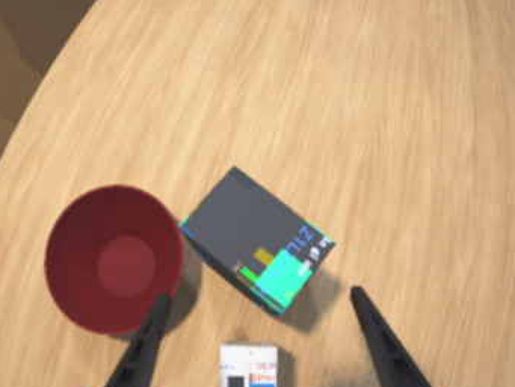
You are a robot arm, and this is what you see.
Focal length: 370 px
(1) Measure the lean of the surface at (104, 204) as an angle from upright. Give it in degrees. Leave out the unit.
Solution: 35
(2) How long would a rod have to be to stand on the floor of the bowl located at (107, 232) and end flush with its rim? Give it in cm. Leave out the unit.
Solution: 3.5
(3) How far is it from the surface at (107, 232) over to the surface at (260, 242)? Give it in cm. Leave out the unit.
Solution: 14.5
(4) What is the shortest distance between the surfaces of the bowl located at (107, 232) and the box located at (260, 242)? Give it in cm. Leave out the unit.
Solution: 0.8
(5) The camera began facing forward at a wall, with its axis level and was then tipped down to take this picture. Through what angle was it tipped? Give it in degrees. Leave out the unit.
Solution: 70
